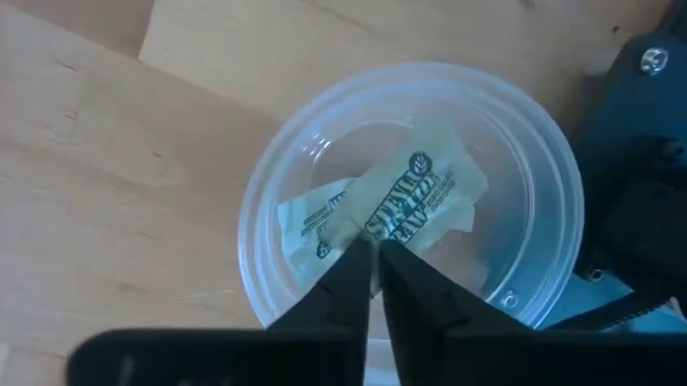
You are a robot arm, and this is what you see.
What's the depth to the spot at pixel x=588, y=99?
16.0cm
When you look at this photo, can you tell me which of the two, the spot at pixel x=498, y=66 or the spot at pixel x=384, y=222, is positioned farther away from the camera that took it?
the spot at pixel x=498, y=66
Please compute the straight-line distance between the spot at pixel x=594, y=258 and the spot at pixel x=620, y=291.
2.2cm
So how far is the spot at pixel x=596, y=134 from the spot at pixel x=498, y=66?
4.8cm
